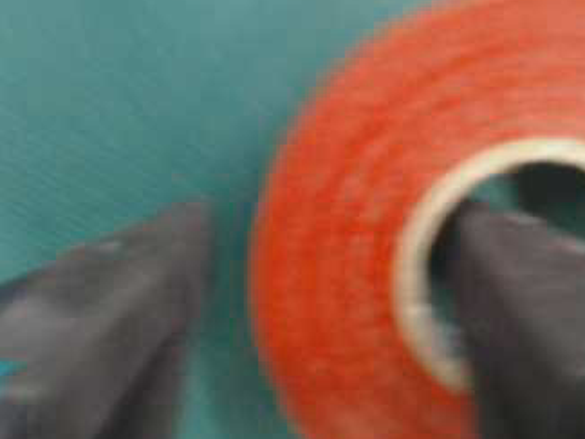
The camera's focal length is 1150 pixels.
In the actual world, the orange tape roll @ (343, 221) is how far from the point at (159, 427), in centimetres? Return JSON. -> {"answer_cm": 3.4}
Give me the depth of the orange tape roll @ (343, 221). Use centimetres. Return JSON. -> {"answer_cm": 13.6}
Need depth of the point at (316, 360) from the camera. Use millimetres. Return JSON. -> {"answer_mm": 139}
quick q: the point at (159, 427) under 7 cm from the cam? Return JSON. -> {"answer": false}
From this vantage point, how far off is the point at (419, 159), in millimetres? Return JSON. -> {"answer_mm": 134}
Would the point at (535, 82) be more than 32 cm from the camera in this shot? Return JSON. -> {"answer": false}
